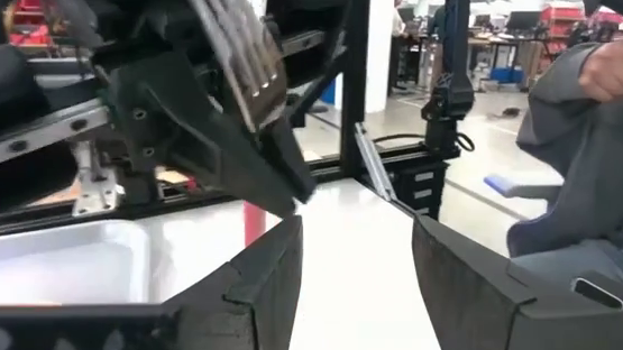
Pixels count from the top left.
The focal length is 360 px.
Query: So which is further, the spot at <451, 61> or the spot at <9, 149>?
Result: spot at <451, 61>
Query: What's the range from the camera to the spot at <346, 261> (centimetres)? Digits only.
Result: 44.7
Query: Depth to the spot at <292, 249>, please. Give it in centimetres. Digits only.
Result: 8.5
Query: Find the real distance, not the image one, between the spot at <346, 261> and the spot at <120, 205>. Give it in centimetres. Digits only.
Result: 33.5
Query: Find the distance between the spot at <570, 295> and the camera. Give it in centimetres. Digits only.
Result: 6.1
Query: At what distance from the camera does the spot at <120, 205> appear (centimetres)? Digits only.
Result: 53.3
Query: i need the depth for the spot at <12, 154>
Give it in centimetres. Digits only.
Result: 12.6
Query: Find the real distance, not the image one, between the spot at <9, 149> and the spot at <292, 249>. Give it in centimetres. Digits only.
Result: 10.8
